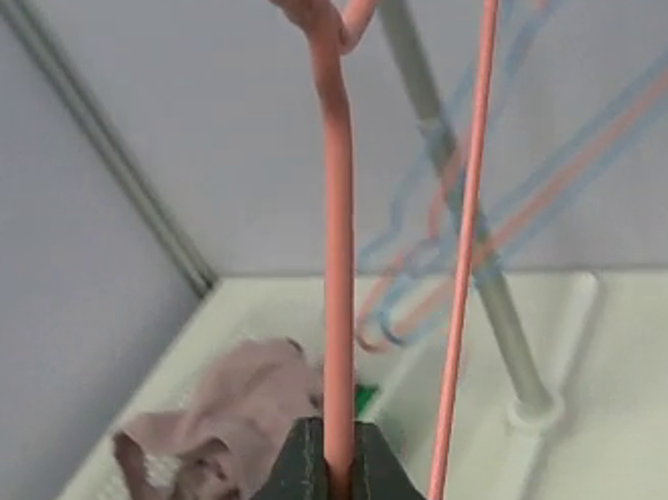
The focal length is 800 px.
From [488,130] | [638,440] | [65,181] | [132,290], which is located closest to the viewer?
[638,440]

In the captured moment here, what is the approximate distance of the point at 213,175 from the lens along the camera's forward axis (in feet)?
3.42

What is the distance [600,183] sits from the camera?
79.3cm

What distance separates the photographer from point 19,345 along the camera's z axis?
97.4 cm

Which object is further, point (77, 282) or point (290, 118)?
point (77, 282)

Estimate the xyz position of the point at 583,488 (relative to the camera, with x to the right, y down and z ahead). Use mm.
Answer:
(214, 204, 655)

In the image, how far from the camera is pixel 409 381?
742 mm

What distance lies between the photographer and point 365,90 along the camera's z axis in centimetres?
84.4

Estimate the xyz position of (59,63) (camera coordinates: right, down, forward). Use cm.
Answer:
(-33.9, -22.8, 101.2)

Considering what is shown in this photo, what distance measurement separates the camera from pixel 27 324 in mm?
986

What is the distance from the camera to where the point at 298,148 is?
0.94 m

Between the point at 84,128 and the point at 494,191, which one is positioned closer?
the point at 494,191

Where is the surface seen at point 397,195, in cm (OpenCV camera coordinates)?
(7.4, -6.1, 92.5)

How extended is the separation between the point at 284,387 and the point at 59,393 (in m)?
0.42

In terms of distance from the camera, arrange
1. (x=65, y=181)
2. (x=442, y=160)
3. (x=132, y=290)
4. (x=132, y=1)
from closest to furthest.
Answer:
(x=442, y=160), (x=132, y=1), (x=65, y=181), (x=132, y=290)

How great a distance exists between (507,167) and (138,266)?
21.86 inches

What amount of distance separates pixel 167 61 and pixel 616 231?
536 mm

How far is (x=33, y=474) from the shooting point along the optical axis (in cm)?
98.1

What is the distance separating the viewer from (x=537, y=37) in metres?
0.72

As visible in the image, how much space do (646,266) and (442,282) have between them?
0.786 feet

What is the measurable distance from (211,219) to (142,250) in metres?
0.11

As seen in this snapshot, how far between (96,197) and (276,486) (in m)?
1.02

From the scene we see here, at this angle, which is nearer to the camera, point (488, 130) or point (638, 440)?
point (638, 440)
